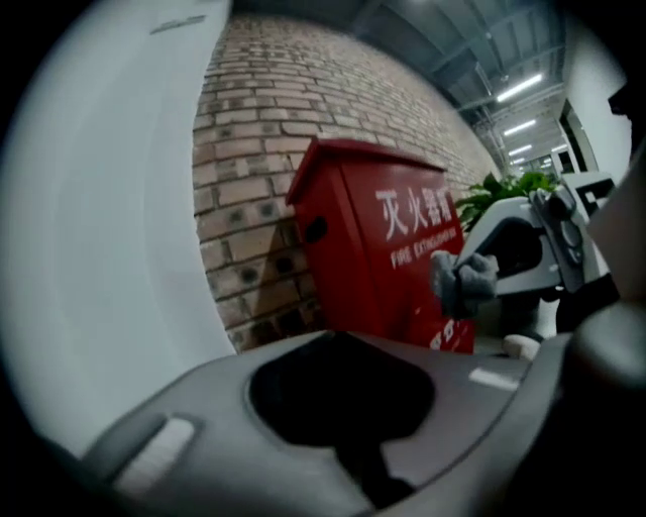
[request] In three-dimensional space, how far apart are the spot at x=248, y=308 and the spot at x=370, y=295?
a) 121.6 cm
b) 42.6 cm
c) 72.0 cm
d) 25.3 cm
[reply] d
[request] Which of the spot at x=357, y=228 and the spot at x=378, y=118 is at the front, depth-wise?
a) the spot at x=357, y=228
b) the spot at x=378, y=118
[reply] a
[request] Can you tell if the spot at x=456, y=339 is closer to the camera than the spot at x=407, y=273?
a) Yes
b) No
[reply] b
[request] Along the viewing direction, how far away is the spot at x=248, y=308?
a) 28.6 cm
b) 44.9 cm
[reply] a
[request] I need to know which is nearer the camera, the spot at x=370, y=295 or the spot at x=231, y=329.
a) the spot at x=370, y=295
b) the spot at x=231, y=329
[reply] a
